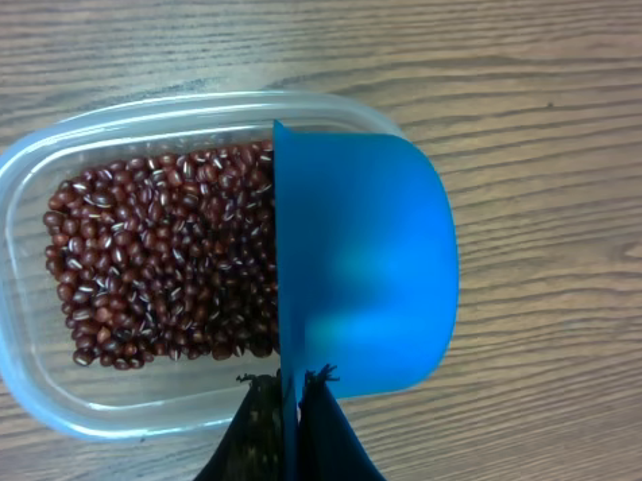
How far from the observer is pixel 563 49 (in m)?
0.252

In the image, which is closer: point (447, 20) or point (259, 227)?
point (259, 227)

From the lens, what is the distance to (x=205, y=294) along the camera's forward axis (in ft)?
0.600

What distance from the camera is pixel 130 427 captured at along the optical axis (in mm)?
153

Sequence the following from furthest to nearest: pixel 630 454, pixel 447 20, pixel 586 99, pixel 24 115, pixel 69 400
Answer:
1. pixel 630 454
2. pixel 586 99
3. pixel 447 20
4. pixel 24 115
5. pixel 69 400

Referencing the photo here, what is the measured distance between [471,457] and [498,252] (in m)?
0.129

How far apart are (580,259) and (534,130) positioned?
3.36 inches

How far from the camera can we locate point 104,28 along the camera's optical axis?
0.198 metres

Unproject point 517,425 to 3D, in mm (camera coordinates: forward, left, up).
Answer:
(279, -123, -116)

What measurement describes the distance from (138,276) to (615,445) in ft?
1.058

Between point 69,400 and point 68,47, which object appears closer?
point 69,400

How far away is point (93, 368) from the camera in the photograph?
0.214m

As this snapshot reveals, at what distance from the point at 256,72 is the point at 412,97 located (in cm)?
8.3

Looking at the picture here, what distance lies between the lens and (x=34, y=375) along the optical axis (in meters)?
0.146

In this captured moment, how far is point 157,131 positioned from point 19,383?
9.7cm

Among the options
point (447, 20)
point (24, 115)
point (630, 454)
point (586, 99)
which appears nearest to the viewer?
point (24, 115)

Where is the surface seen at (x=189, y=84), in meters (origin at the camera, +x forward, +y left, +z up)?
(0.210, 0.064, 0.076)

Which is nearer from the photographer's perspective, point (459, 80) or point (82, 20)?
point (82, 20)

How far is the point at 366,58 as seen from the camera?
0.228m

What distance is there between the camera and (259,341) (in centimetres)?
19.2

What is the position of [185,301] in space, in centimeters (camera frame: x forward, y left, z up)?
(18.2, 5.7, -2.6)

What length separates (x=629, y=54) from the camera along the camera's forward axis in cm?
26.2

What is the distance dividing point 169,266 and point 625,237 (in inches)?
10.67
